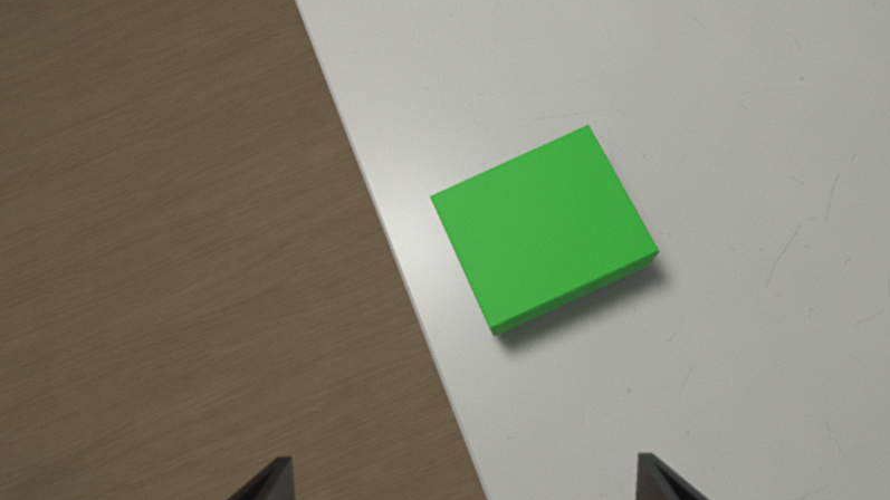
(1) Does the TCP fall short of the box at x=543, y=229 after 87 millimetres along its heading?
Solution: Yes.
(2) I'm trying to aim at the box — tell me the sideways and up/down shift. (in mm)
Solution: right 38, up 36
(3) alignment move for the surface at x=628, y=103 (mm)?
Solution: right 92, up 97
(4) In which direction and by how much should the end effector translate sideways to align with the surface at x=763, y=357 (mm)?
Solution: right 148
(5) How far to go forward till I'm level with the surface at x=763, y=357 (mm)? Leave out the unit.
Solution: 145
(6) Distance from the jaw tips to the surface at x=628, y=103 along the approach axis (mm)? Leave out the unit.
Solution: 215
